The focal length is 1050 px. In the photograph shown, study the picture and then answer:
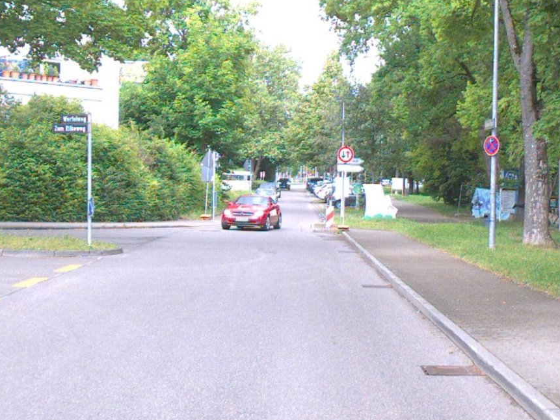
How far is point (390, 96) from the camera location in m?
57.3

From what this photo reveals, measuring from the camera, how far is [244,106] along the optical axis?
6052 cm

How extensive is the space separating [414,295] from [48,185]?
908 inches

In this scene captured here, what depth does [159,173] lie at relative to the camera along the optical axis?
43110 mm

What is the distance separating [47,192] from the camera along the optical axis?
36.0 metres

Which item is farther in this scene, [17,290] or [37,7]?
[37,7]

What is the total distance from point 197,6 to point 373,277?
4875 centimetres

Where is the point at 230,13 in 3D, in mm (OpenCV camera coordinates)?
(-3126, -11857, 66606)

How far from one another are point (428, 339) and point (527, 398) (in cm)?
346

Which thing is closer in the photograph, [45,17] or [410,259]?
[410,259]

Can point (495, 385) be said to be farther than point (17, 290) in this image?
No

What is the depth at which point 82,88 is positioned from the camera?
158ft

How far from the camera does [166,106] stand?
62.3 metres

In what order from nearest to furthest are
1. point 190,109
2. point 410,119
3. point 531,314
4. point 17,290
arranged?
point 531,314 < point 17,290 < point 410,119 < point 190,109

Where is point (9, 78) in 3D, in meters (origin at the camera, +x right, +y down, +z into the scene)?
(-11.60, -5.40, 45.58)

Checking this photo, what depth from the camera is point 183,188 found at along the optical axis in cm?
4544

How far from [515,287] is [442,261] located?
5957 millimetres

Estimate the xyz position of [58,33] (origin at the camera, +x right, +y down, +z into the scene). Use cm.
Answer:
(-540, -410, 2579)

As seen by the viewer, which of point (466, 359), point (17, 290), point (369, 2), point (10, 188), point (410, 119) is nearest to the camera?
point (466, 359)

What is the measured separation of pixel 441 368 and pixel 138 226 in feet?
94.4

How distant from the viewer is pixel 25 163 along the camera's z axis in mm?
35436

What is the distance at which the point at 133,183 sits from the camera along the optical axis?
133 ft

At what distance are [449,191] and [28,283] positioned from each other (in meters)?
62.1
